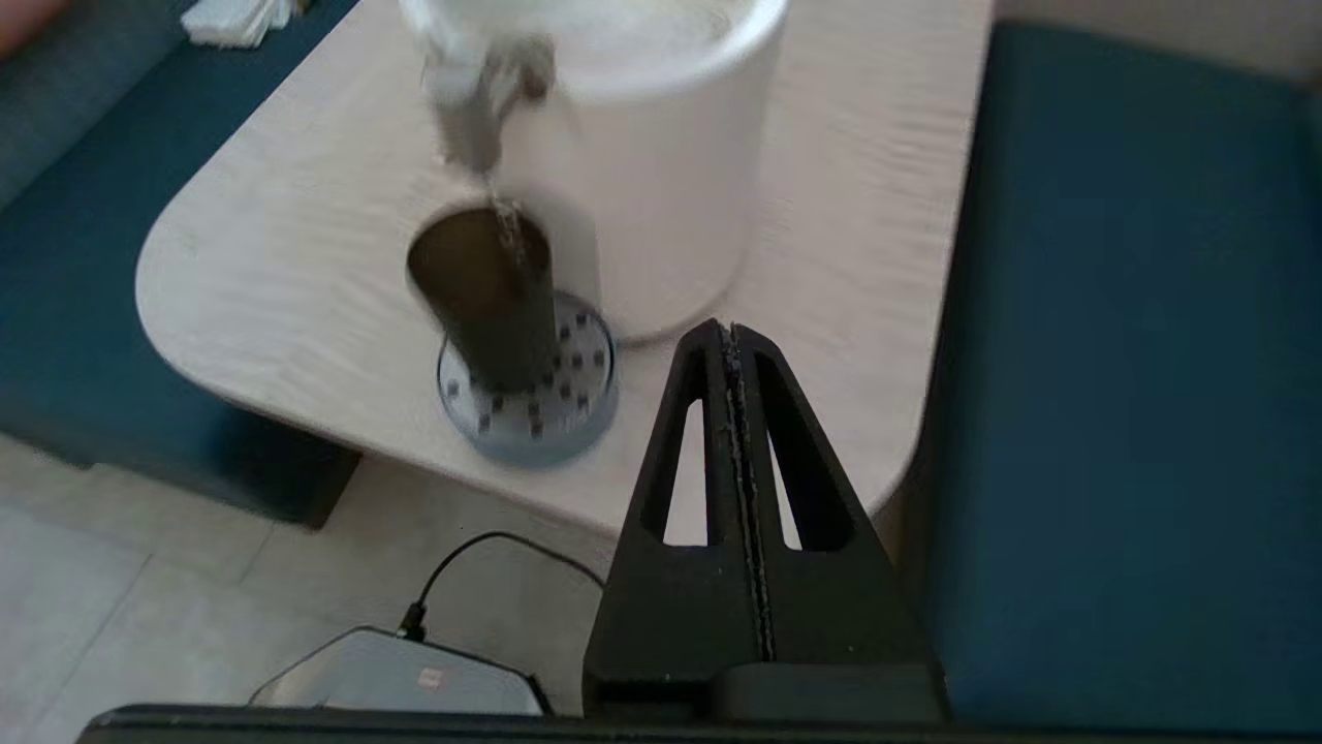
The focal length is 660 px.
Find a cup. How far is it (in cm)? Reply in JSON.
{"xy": [494, 295], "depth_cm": 37.9}
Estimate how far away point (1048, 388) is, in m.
0.837
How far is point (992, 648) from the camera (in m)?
0.691
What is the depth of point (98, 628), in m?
1.151
